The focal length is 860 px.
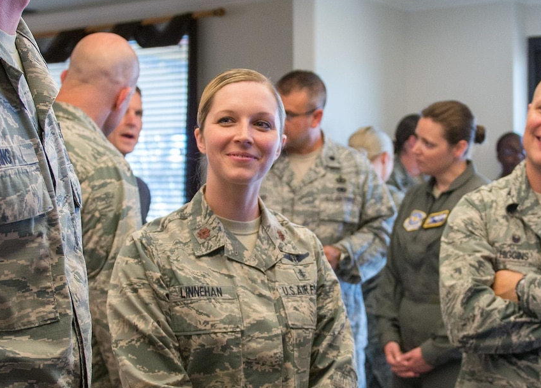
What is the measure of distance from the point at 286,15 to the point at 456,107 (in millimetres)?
3412

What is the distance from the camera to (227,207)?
190 centimetres

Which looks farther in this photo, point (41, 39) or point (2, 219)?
point (41, 39)

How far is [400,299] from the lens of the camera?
10.8 ft

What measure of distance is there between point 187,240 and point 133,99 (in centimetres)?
170

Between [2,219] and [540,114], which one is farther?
[540,114]

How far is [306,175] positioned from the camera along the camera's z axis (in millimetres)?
3552

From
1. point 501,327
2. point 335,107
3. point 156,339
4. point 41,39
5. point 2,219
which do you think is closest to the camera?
point 2,219

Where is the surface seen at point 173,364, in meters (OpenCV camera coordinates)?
(-0.19, 0.33, 1.72)

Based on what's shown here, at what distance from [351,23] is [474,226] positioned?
11.7ft

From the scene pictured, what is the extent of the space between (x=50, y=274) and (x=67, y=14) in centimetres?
683

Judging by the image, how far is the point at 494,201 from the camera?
7.74ft

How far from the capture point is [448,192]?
3234 millimetres

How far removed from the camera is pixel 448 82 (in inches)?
238

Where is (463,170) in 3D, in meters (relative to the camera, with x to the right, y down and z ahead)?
(0.76, -0.09, 3.29)

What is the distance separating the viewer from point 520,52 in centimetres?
585

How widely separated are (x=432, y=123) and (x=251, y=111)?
1.49 m

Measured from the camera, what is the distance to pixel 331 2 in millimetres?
5508

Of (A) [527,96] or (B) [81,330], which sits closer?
(B) [81,330]

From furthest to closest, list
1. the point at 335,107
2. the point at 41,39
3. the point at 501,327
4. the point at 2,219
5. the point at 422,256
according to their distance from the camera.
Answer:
the point at 41,39, the point at 335,107, the point at 422,256, the point at 501,327, the point at 2,219

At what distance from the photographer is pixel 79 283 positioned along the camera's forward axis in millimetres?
1341

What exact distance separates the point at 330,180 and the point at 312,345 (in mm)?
1716

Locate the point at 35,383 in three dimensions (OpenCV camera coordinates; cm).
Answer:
(-31, 26, 121)
